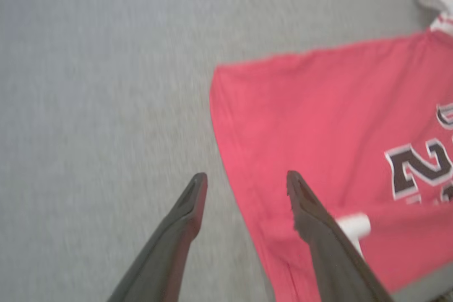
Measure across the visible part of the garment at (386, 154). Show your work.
Physical size ≈ 22.8 cm
Edge pixels: (355, 44), (422, 276)
Apparent size = sqrt((422 - 355)^2 + (276 - 44)^2) = 241 px
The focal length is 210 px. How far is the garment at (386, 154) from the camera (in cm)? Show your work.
Depth = focal length * physical size / apparent size = 210 * 22.8 / 241 = 19.9 cm
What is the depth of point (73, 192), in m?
0.142
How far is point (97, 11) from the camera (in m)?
0.176
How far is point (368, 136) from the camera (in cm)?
18.5
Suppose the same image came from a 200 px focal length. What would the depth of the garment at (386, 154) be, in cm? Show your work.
Depth = focal length * physical size / apparent size = 200 * 22.8 / 241 = 18.9 cm
